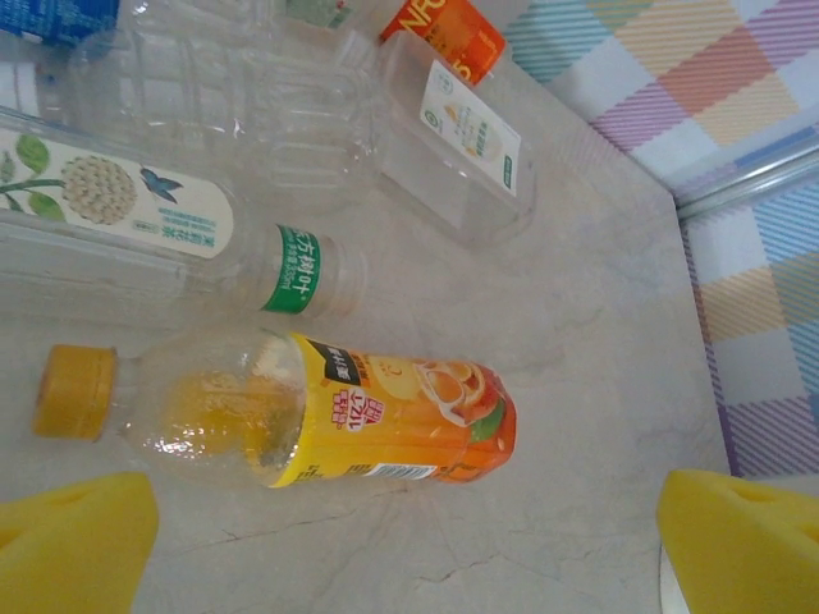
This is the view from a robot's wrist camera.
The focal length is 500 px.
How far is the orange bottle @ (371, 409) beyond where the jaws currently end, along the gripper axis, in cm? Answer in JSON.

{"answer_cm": 9.8}

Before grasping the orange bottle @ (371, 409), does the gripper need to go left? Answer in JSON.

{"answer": true}

